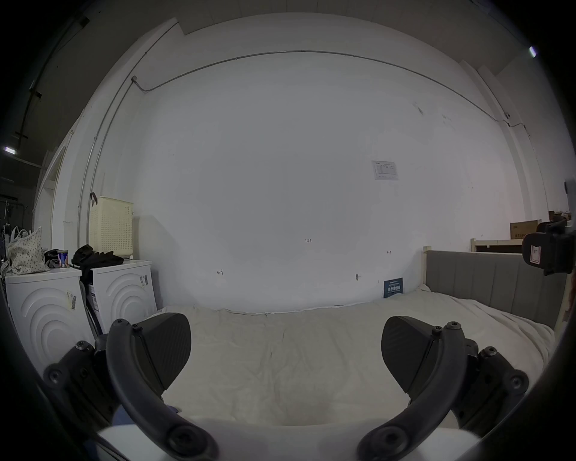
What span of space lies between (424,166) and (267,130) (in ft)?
4.676

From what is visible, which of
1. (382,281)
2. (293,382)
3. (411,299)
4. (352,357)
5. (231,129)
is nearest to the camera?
(293,382)

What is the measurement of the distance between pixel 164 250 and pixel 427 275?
211.1 centimetres

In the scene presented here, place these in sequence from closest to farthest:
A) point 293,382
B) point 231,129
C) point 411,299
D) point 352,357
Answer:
point 293,382
point 352,357
point 411,299
point 231,129

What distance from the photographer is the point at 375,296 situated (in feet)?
3.655

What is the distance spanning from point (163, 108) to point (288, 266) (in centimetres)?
220.8

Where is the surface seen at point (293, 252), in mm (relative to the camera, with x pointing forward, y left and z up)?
(1152, -37, -143)

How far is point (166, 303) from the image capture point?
45.39 inches

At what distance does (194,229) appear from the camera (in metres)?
1.184

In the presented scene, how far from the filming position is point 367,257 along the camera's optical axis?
1.138m

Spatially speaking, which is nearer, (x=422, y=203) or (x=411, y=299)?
(x=411, y=299)

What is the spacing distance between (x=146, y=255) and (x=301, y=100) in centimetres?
196.2

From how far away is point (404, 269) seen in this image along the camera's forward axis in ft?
3.672

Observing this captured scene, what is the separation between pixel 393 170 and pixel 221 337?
162.6 centimetres

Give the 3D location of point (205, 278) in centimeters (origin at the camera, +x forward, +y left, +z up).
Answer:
(115.8, 62.0, -35.4)

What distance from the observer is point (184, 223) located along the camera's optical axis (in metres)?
1.190

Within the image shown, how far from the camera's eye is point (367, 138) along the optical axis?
119.2 centimetres

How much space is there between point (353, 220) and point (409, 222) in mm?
504

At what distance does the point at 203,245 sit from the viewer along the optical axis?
117.4cm

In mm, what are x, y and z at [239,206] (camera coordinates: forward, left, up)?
(1182, 348, 175)

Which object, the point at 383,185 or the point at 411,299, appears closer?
the point at 411,299

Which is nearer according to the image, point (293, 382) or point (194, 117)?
point (293, 382)

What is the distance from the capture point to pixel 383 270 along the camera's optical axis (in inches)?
44.37
